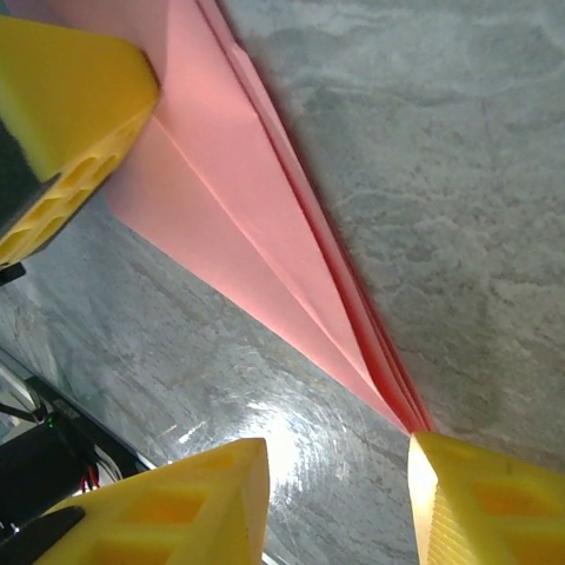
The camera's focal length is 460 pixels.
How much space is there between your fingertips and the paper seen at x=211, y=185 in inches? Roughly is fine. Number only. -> 3
